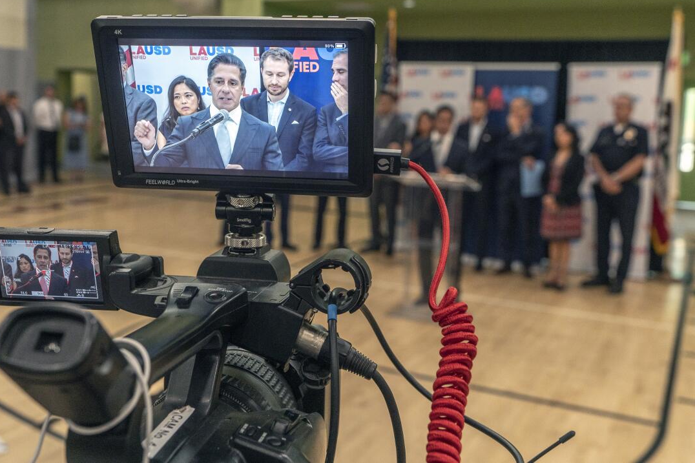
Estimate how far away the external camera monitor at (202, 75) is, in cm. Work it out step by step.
Endpoints: (102, 105), (373, 105)
Physical span ~ 35.8 cm
Apparent span = 373 - 102 = 271 px
Focal length ~ 700 px
Depth = focal length * physical span / apparent span = 700 * 35.8 / 271 = 92.5 cm
